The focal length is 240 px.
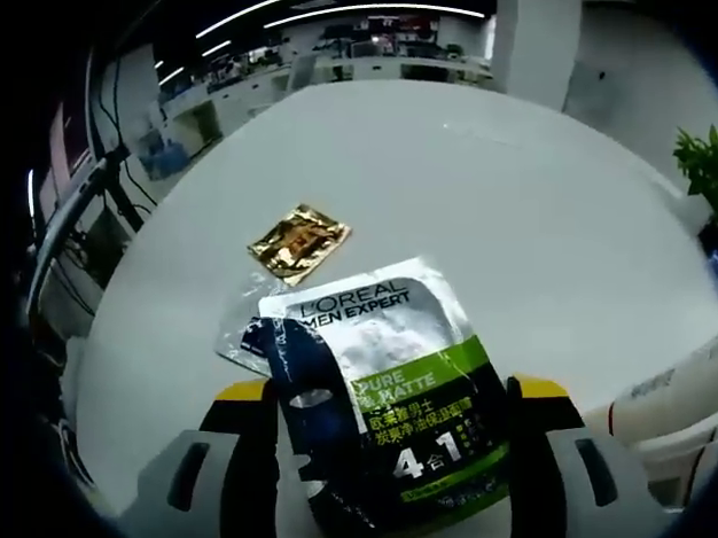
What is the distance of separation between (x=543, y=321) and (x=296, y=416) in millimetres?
161

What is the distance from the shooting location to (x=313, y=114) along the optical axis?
1.368ft

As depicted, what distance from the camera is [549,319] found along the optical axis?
12.3cm

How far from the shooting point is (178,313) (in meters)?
0.158

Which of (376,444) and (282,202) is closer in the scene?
(376,444)

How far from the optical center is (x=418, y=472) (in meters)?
0.082

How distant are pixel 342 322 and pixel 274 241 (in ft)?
0.315

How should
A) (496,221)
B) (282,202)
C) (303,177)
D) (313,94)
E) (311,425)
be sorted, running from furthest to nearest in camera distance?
(313,94)
(303,177)
(282,202)
(496,221)
(311,425)

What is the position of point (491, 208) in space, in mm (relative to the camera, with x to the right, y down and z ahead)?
(119, -57, 193)

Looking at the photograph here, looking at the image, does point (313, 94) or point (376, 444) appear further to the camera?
point (313, 94)

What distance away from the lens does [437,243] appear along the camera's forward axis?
17.2 cm

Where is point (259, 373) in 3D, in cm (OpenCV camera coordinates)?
(-6.0, 6.1, 12.7)

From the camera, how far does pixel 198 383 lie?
12.3 cm

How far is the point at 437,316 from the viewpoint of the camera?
0.137 meters

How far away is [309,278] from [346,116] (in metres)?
0.357

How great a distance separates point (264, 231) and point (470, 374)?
7.53 inches

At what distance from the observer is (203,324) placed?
151 millimetres

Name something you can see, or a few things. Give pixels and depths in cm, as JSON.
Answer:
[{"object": "white counter", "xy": [476, 190], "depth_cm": 21.0}, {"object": "sachet", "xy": [390, 397], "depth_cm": 10.9}, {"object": "gold packet", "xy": [298, 240], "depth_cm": 18.8}]
